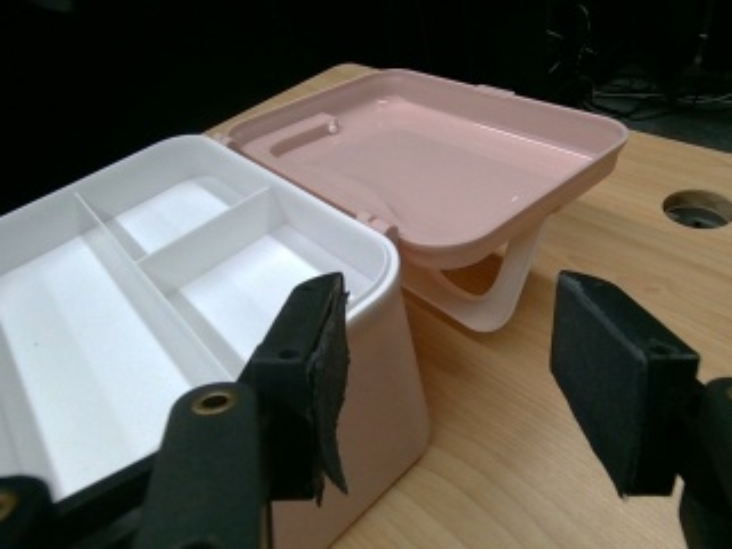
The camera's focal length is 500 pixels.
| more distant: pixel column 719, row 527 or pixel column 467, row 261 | pixel column 467, row 261 |
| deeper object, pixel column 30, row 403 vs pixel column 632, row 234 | pixel column 632, row 234 |
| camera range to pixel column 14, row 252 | 29.3 cm |
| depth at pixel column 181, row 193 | 32.2 cm |
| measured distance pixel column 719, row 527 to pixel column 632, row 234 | 33.9 cm |
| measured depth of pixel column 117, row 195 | 31.2 cm |
